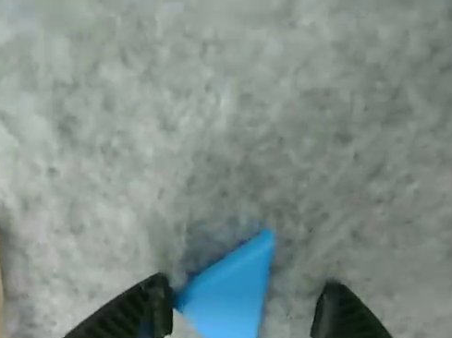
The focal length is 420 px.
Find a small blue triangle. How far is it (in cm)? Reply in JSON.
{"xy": [227, 298], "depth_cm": 11.3}
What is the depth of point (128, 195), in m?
0.107
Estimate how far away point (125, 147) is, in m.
0.102
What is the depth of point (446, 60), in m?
0.090
